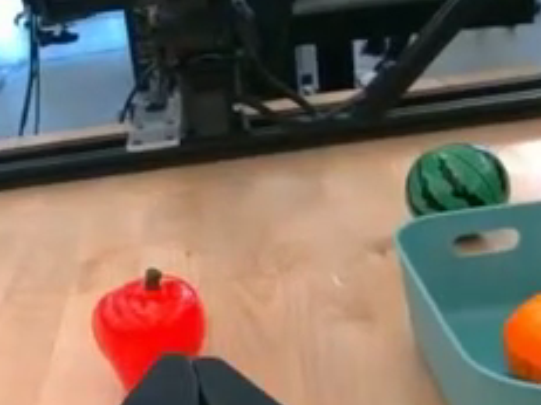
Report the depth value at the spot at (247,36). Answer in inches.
27.1 in
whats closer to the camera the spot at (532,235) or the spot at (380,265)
the spot at (532,235)
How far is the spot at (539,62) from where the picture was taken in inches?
33.2 in
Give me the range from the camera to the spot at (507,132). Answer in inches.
27.3 in
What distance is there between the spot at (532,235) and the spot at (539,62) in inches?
19.1 in
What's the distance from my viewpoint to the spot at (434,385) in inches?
14.7 in
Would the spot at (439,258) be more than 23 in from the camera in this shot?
no
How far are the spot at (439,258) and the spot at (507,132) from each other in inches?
12.4 in
